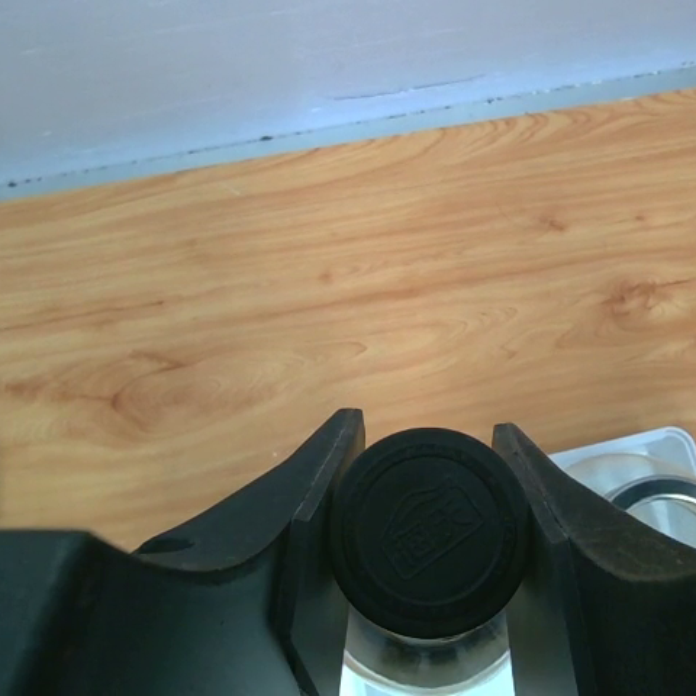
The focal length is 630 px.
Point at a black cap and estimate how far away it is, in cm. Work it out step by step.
Location: (429, 515)
Opposite edges: (429, 429), (429, 637)
Span in the image = 637 - 429 = 208 px
True span ≈ 3.1 cm
Distance from the camera = focal length × true span / span in the image = 630 × 3.1 / 208 = 9.4 cm
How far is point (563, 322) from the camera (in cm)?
38.1
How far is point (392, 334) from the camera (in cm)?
37.8
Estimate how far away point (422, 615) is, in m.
0.090
